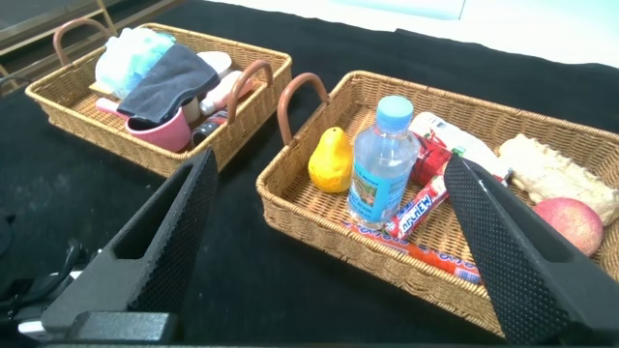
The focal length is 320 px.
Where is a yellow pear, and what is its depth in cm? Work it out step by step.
Pixel: (330, 165)
Opposite edges: (330, 128), (330, 192)
Size in pixels = 192 - 128 = 64 px
Actual size ~ 8.6 cm
Distance = focal length * actual size / size in pixels = 320 * 8.6 / 64 = 43.0 cm
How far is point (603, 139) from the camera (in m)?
0.417
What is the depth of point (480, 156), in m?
0.420
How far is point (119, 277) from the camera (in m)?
0.074
